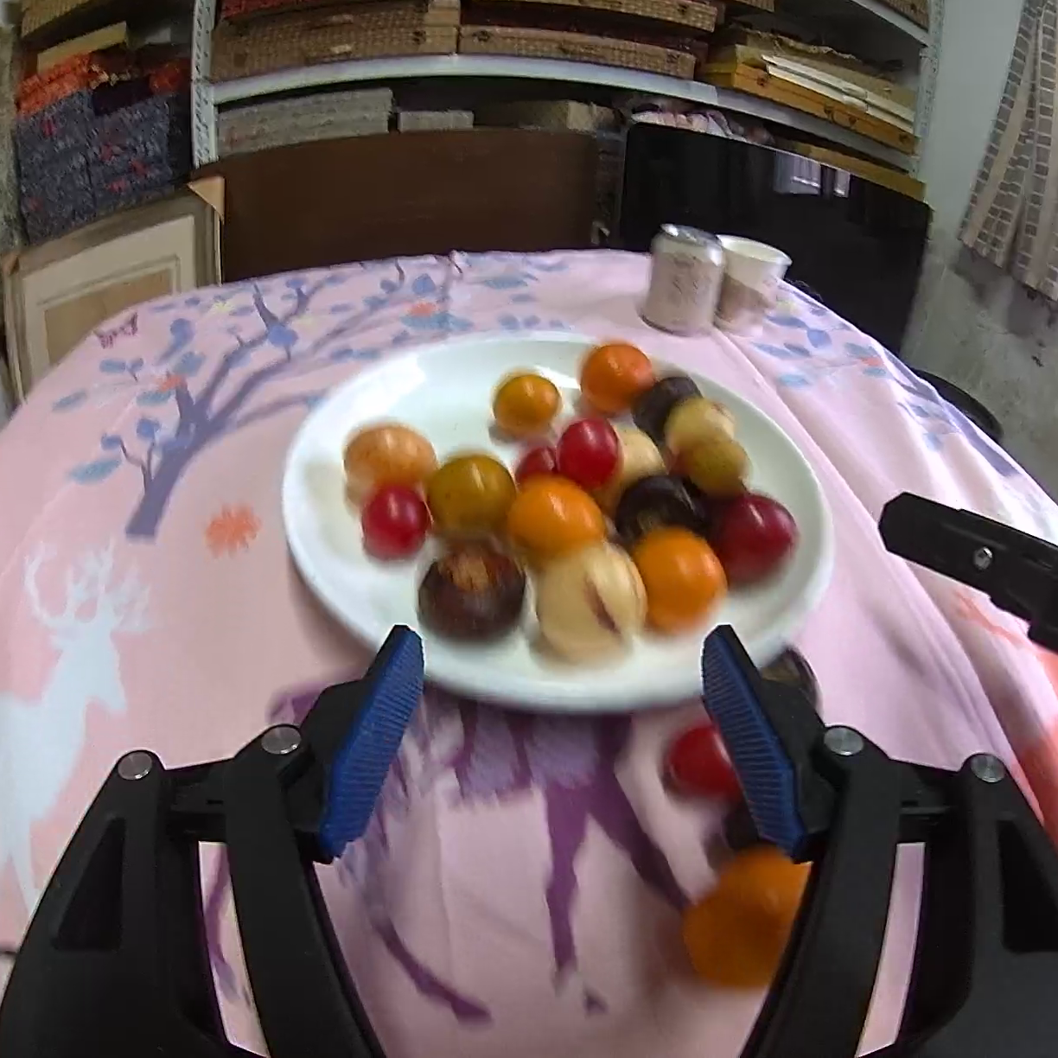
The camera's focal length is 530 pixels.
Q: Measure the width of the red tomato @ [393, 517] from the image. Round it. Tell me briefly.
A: Maybe 3 centimeters.
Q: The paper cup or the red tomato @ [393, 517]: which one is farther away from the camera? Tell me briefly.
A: The paper cup lies farther out.
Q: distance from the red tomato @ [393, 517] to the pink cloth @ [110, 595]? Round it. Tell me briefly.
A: Straight line: 16 centimeters.
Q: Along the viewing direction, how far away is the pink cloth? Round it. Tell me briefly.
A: Depth: 19 centimeters.
